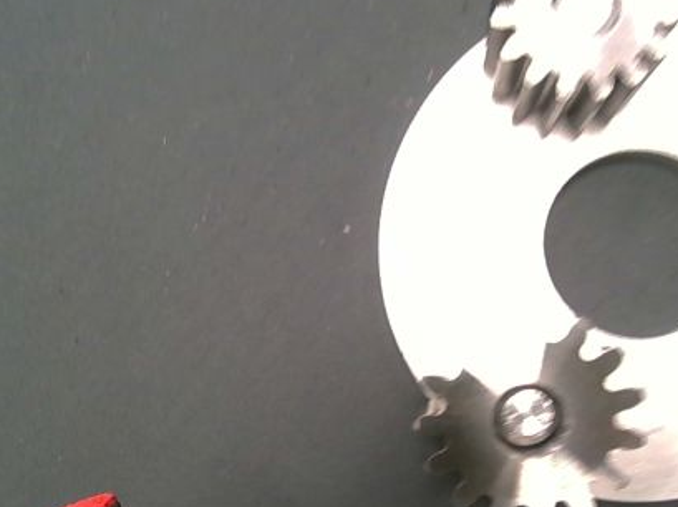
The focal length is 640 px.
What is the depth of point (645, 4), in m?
0.144
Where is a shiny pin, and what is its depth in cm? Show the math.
Location: (526, 416)
Endpoints: (494, 418), (561, 418)
Span in the image = 561 - 494 = 67 px
Actual span ≈ 1.6 cm
Distance from the camera = focal length * actual span / span in the image = 640 * 1.6 / 67 = 15.3 cm
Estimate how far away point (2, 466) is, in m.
0.201
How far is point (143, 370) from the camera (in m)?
0.195
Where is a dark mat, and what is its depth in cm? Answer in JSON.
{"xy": [123, 242], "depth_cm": 19.4}
